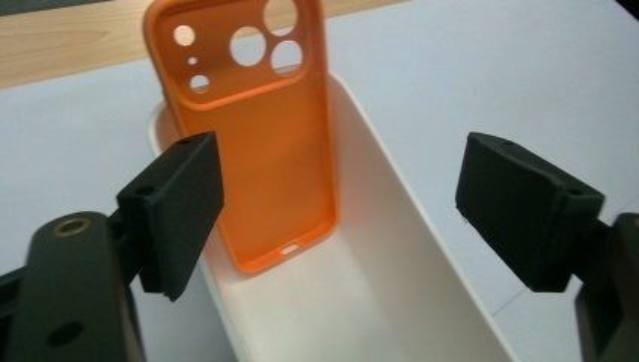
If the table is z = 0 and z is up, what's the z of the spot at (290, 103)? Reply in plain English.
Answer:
Measured up from the table, the spot at (290, 103) is at 8.5 cm.
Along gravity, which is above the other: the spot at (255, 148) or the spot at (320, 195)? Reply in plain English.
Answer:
Of the spot at (255, 148) and the spot at (320, 195), the spot at (255, 148) is higher.
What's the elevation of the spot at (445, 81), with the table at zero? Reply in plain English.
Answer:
The spot at (445, 81) is 0.0 cm above the table.
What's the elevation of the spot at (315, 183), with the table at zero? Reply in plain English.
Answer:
Relative to the table, the height of the spot at (315, 183) is 4.0 cm.
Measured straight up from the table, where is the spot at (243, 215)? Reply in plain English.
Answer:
Measured up from the table, the spot at (243, 215) is at 3.6 cm.
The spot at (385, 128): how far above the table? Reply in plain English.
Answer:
The spot at (385, 128) is 0.0 cm above the table.
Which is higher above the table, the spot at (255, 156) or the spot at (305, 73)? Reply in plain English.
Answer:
The one that's higher is the spot at (305, 73).
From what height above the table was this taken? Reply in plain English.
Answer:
The camera is 21.6 cm above the table.
